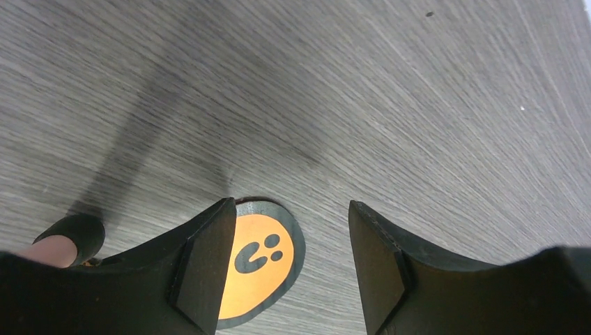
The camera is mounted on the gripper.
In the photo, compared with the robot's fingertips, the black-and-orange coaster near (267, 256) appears lower.
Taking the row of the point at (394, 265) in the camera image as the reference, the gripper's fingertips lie above it.
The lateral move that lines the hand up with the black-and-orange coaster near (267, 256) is 1.3 cm to the left.
